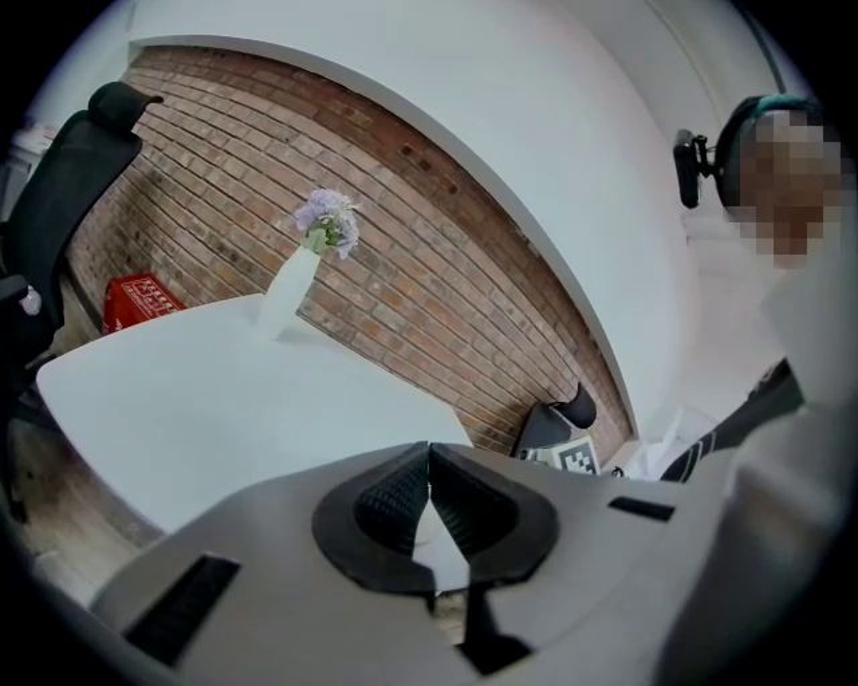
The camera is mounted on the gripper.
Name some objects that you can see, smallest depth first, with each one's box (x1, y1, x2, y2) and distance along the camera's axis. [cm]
- purple flower bouquet: [295, 189, 359, 259]; 30.2 cm
- white vase: [257, 247, 320, 340]; 35.8 cm
- black office chair: [511, 382, 597, 458]; 87.6 cm

